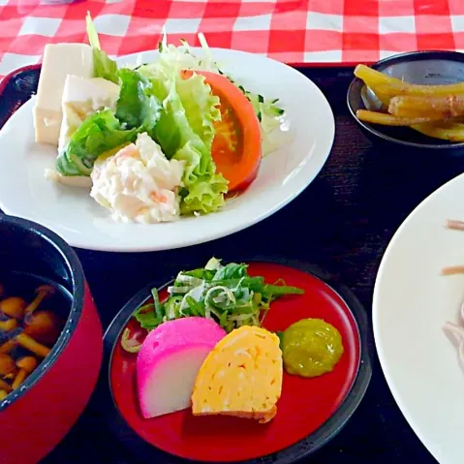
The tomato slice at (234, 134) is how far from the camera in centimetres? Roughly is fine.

Approx. 50 cm

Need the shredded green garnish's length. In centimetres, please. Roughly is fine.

Approx. 8 cm

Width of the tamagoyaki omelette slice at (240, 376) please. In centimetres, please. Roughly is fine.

Approx. 3 cm

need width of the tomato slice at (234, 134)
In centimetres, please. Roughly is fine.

Approx. 3 cm

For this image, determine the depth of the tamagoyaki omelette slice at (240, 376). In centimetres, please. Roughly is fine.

Approx. 37 cm

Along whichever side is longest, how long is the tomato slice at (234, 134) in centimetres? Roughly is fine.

Approx. 6 cm

